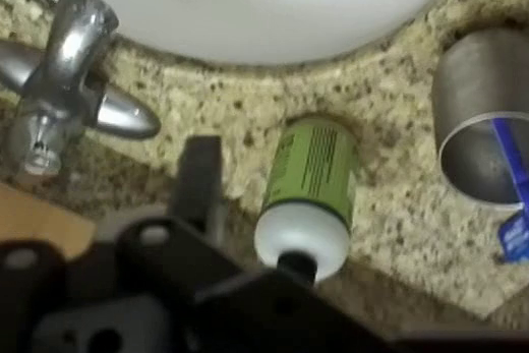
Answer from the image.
Query: i wonder if the pump bottle is wider than 0.04 meters
Write 1 for yes and 0 for no.
Result: 1
Query: Where along the depth axis is the pump bottle, counting from the camera?
Result: 0.538 meters
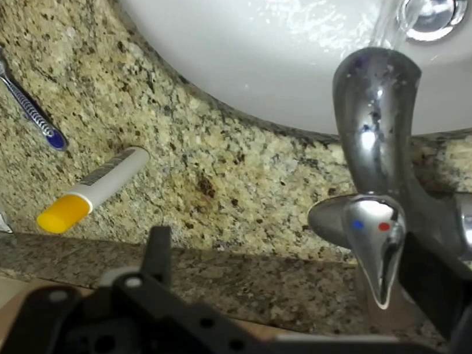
Query: Where along the depth axis is the yellow-capped bottle, counting from the camera?
Result: 0.356 meters
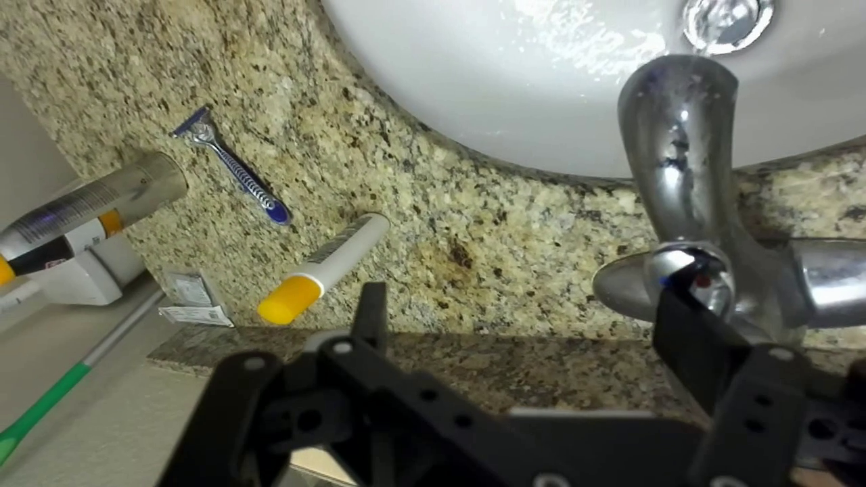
Query: Where along the depth axis is the razor, counting from the camera?
Result: 0.448 meters
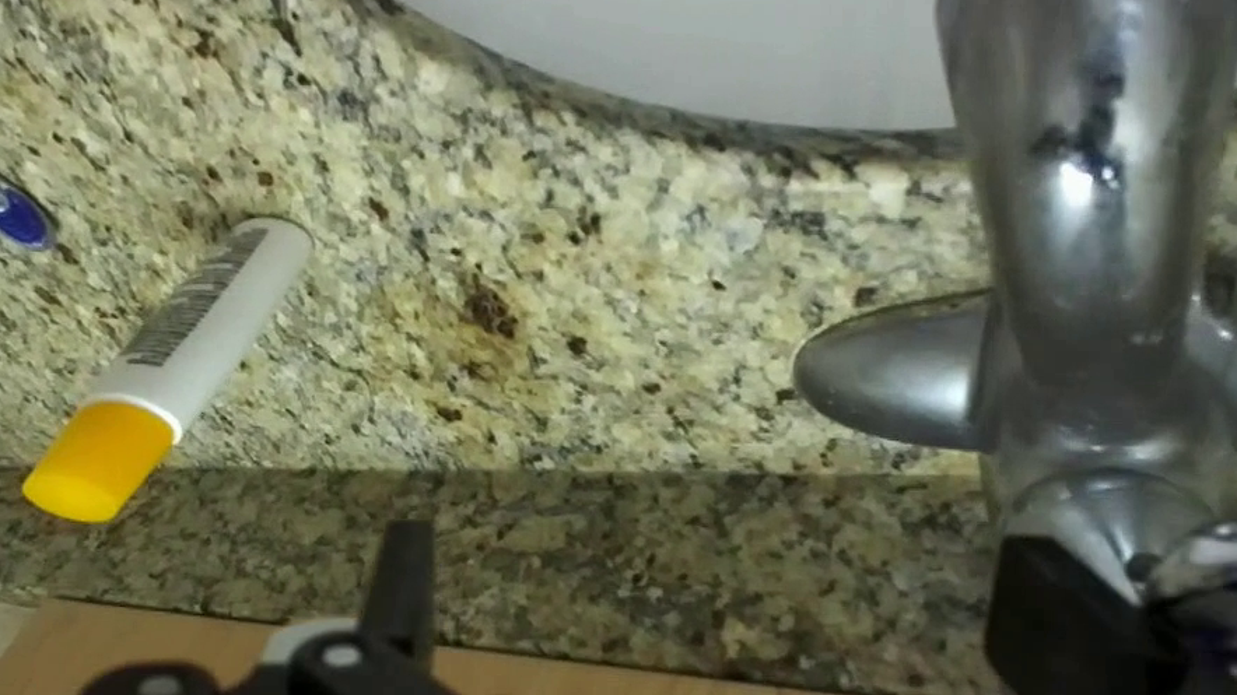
Query: Where along the depth axis is the yellow-capped white tube, counting from the camera?
Result: 0.299 meters
